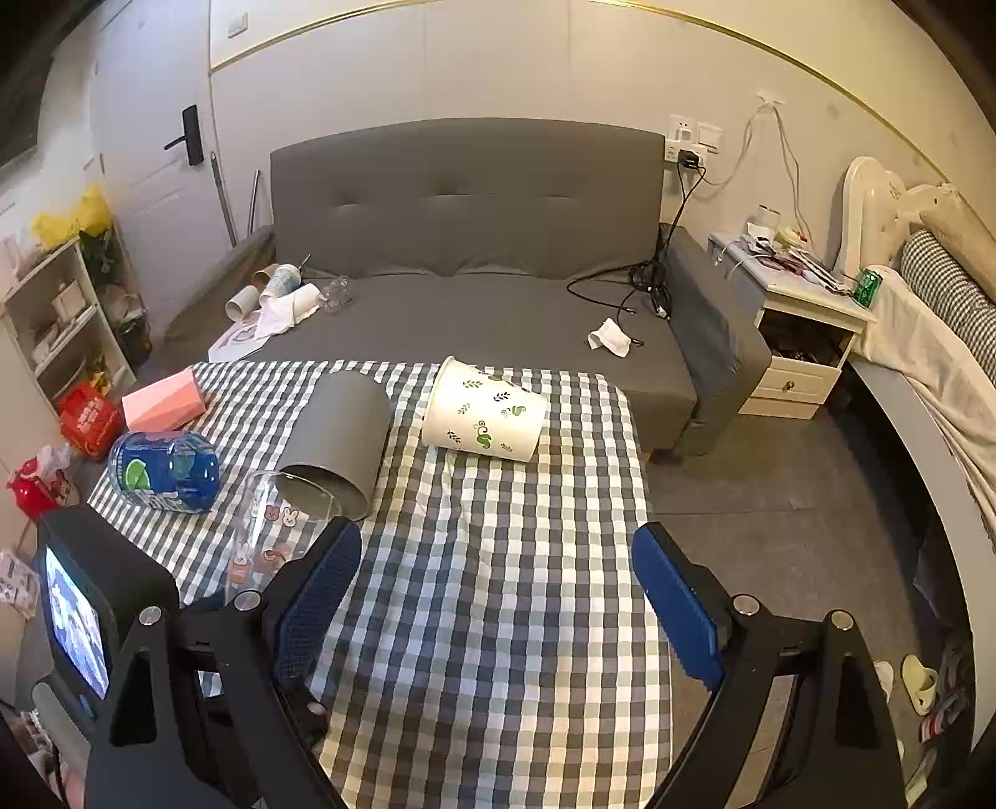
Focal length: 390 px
For the white patterned paper cup at <482, 414>, the width is 3.2 inches.
The picture puts the nightstand at <797, 374> at a depth of 36.0 inches.
